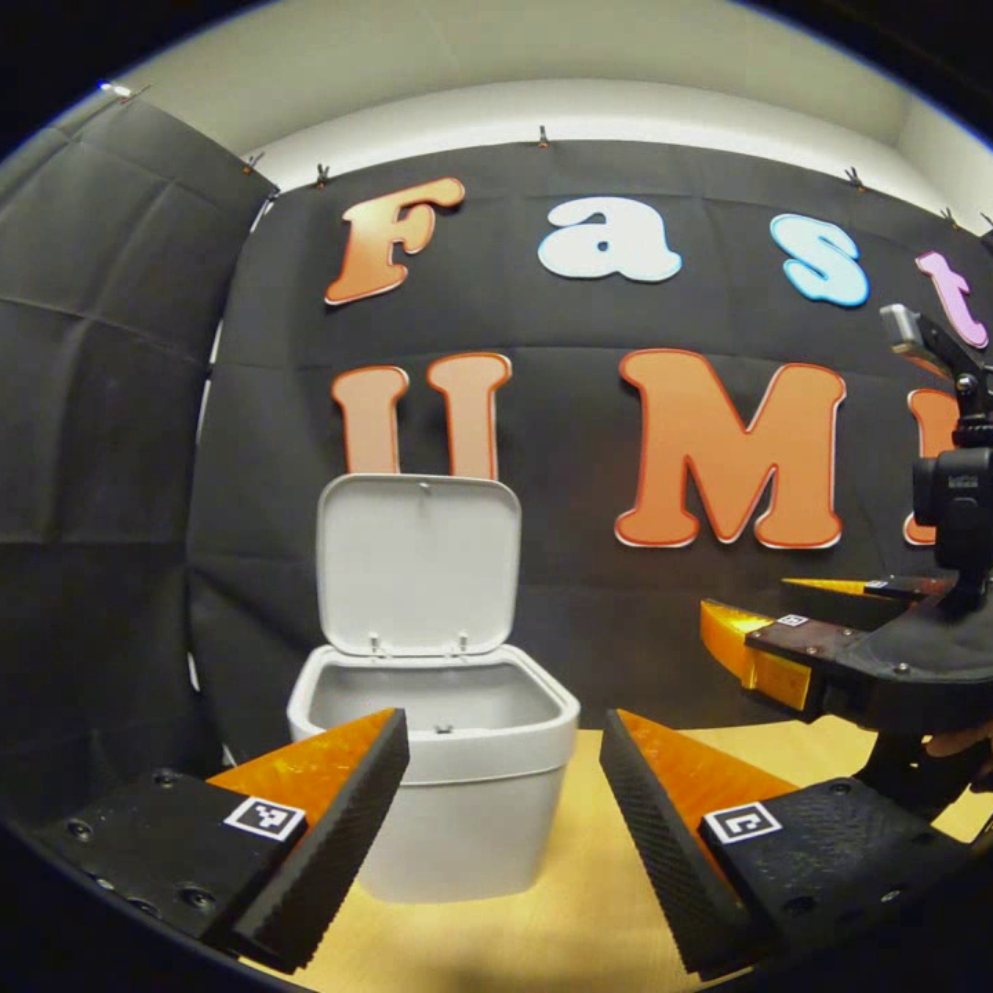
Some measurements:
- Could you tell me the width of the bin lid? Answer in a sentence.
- The bin lid is roughly 209 millimetres across.
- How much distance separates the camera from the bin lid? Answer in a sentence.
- The picture puts the bin lid at a depth of 442 millimetres.
